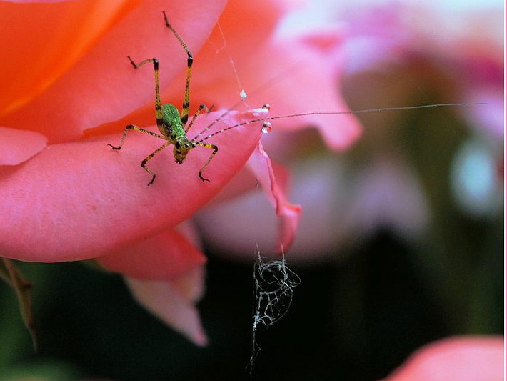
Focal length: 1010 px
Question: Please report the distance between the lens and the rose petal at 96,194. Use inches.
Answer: 5.2

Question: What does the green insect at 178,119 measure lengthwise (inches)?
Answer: 2.0

